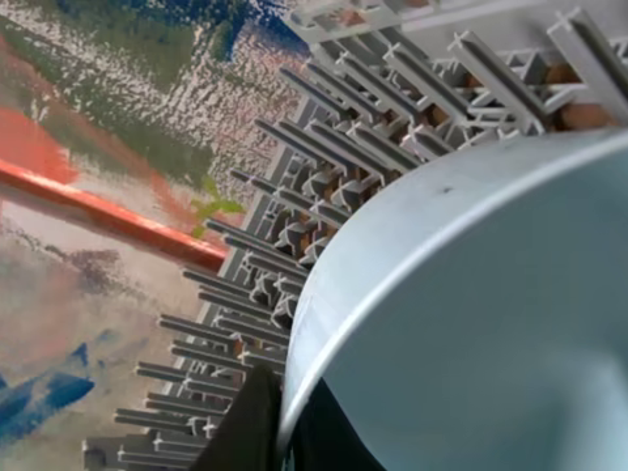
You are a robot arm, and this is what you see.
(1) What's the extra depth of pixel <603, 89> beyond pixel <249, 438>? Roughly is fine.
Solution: 5 inches
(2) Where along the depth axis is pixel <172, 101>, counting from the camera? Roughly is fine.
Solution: 18 inches
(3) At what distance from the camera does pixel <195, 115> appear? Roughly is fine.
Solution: 19 inches
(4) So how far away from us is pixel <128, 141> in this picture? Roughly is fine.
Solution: 18 inches
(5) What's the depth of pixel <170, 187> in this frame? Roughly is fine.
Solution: 19 inches
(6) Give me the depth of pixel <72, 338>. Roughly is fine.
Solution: 19 inches
